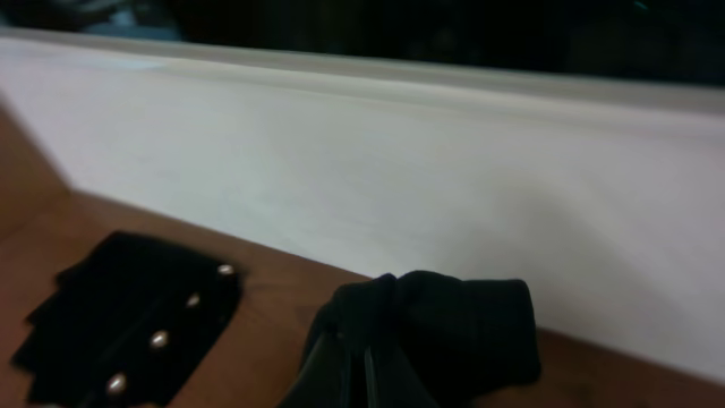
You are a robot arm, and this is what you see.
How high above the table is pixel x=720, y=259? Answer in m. 0.224 metres
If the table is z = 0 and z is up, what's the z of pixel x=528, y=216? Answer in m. 0.225 metres
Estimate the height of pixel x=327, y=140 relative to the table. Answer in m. 0.283 metres
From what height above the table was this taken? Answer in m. 0.557 metres
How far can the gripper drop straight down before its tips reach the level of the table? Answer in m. 0.467 metres
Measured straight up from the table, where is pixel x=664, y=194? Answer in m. 0.293 metres
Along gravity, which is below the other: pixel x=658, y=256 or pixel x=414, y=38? pixel x=658, y=256
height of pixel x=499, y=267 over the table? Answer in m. 0.119 metres
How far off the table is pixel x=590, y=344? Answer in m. 0.000 metres
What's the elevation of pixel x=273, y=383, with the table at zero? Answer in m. 0.000 metres
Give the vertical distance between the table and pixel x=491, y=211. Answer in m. 0.222 metres
